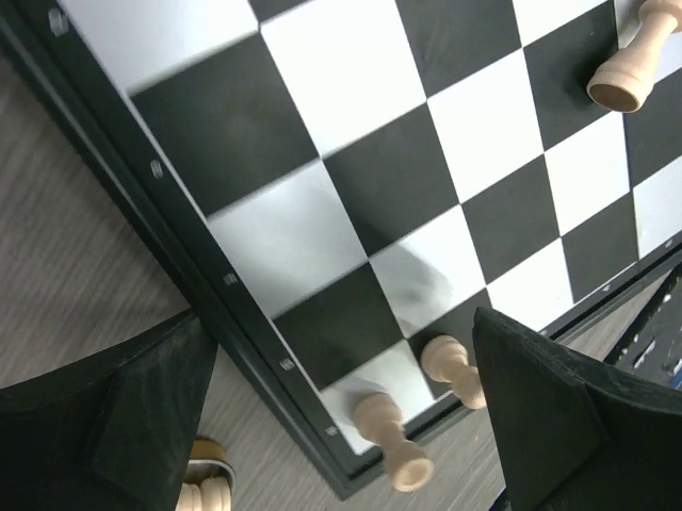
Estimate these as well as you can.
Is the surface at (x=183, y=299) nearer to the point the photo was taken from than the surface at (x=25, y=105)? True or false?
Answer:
False
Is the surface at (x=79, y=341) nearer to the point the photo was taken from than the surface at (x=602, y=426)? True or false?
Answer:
False
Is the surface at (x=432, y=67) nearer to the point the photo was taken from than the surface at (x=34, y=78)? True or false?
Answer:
False
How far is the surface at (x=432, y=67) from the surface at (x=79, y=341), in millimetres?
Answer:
About 139 millimeters
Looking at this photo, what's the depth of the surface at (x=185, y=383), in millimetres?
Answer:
About 121 millimeters
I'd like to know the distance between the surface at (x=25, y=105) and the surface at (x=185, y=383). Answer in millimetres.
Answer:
About 82 millimeters
